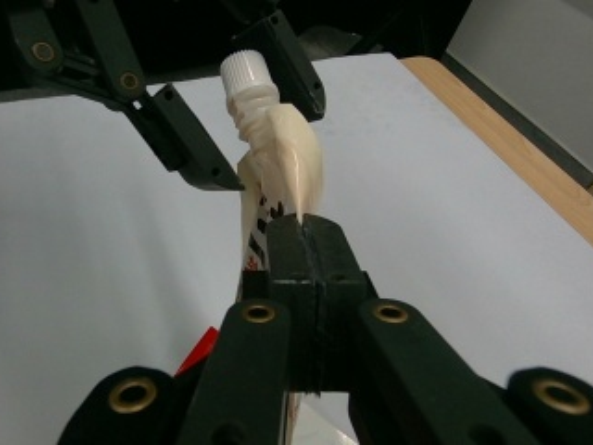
Please determine how far apart pixel (382, 321) and pixel (21, 358) are. [cm] -> 27.0 cm.
camera to pixel (453, 104) distance pls
[cm] -> 52.7 cm.
What depth would a depth sensor at the camera report for pixel (328, 317) (cm)? -> 7.8 cm.
How far away from the viewer does pixel (382, 321) sit (cm)? -> 7.0 cm.
For the log: distance between pixel (453, 104) and pixel (328, 317) (cm)? -> 51.6 cm.
Tell me if pixel (65, 152) is farther away than pixel (69, 75). True or false? -> True.
Please report the distance between the lens and pixel (527, 317). [cm] -> 32.6 cm.
Tell me the distance from the viewpoint to pixel (21, 358). [cm] -> 24.5 cm.
